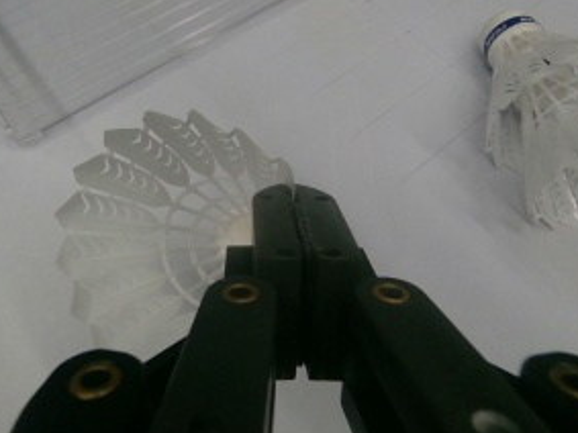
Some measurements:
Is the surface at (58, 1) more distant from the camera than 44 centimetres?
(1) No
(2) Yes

(1)

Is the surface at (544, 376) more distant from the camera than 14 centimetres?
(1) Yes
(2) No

(2)

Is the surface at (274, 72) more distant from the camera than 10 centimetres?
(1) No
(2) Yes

(2)

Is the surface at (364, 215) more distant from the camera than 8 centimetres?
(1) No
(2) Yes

(2)

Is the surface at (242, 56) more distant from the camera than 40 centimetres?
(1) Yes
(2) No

(2)

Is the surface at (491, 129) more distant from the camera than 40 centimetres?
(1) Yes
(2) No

(2)

